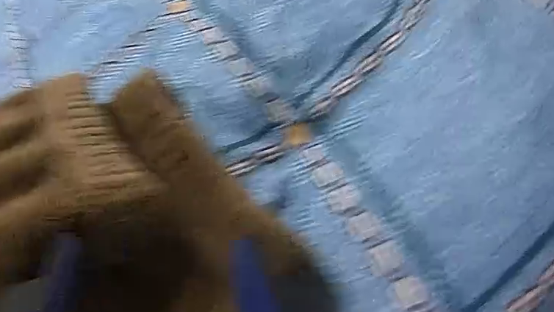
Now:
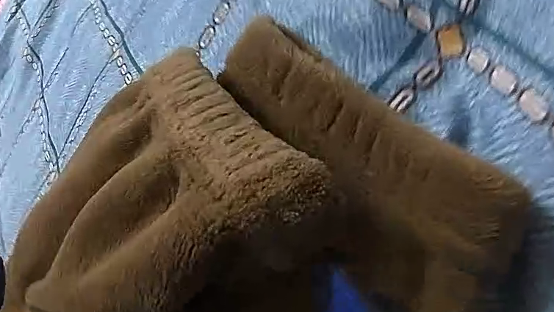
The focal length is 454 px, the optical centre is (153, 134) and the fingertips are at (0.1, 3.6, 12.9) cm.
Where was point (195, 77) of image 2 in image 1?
[79, 100]
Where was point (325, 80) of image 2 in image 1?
[181, 135]
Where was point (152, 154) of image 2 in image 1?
[31, 149]
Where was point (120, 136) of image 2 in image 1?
[6, 129]
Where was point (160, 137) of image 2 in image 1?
[41, 137]
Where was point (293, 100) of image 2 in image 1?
[154, 141]
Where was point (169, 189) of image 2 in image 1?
[36, 178]
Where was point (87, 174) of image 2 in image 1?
out of view
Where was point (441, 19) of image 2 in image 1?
[292, 117]
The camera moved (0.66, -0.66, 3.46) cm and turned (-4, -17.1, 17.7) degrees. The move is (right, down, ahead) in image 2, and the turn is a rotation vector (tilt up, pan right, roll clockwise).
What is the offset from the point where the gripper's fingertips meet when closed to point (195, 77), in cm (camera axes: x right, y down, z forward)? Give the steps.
In image 1: (79, 100)
Lens distortion: small
Without the rotation = (79, 100) rotated by (4, 17.1, -17.7) degrees = (202, 72)
Parallax in x = 202 - 195 = 7 px, too small to triangulate
Estimated depth ≈ 15.7 cm
Right of the camera = (x - centre x) × depth / focal length = (195 - 153) × 15.7 / 454 = 1.5 cm
Down from the camera = (y - centre y) × depth / focal length = (77 - 134) × 15.7 / 454 = -2.0 cm
From the fingertips = (right, down, depth) - fingertips = (1.5, -2.0, 15.7) - (0.1, 3.6, 12.9) = (1.4, -5.6, 2.8) cm
Is that point where the fingertips would close? no
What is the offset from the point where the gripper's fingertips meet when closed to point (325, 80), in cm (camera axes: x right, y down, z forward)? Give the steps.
In image 1: (181, 135)
Lens distortion: too large to triangulate
Estimated depth ≈ 13.6 cm
Right of the camera ≈ 5.5 cm
Down from the camera ≈ -1.7 cm
From the fingertips = (right, down, depth) - fingertips = (5.5, -1.7, 13.6) - (0.1, 3.6, 12.9) = (5.4, -5.3, 0.7) cm
Is that point where the fingertips would close? no
